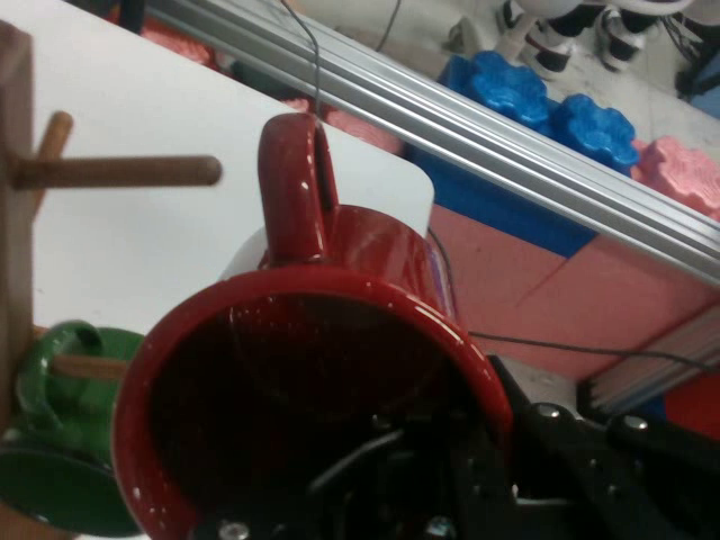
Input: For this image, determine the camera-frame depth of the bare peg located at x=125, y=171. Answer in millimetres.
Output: Relative to the camera, the bare peg located at x=125, y=171 sits at a depth of 196 mm.
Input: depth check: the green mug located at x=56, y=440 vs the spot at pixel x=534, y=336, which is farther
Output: Between the spot at pixel x=534, y=336 and the green mug located at x=56, y=440, the one that lies farther from the camera is the spot at pixel x=534, y=336.
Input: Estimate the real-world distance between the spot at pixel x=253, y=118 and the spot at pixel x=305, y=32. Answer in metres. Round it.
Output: Going straight from the spot at pixel x=253, y=118 to the spot at pixel x=305, y=32 covers 0.25 m.
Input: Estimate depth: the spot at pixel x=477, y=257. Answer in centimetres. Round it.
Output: The range from the camera to the spot at pixel x=477, y=257 is 115 cm.
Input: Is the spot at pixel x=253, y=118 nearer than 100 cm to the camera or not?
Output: Yes
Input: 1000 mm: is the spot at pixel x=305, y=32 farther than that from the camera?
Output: No
